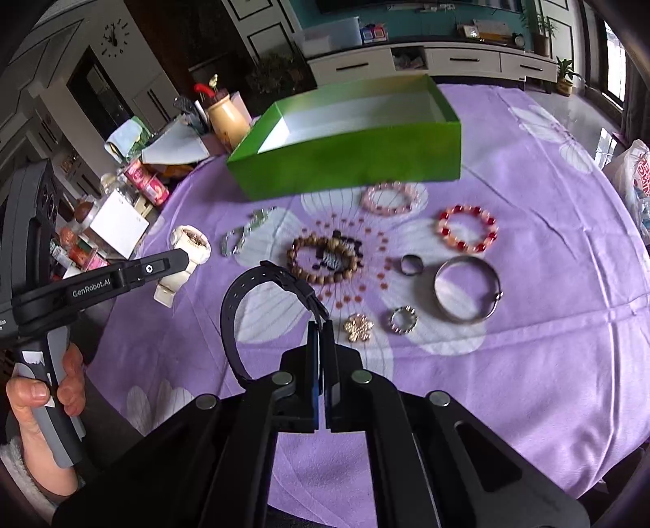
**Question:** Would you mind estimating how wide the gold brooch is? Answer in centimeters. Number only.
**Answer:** 2

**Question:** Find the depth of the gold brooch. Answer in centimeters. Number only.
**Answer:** 18

